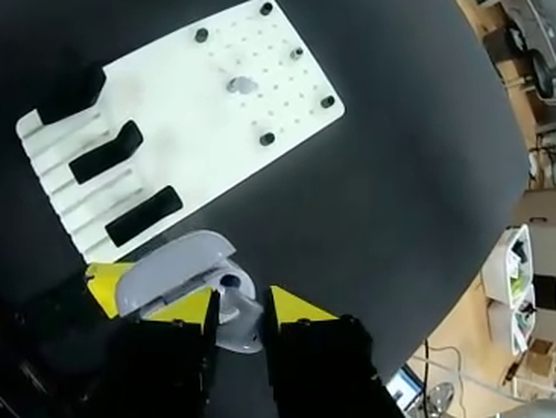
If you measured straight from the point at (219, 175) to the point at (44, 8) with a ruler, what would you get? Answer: 263 mm.
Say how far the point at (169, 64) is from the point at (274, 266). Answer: 217 mm.
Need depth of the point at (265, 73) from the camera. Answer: 297 mm.
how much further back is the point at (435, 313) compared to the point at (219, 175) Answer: 113 mm.
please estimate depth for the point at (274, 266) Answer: 310 mm.
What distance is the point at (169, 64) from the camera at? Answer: 264 mm.
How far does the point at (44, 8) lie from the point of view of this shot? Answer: 217 mm.
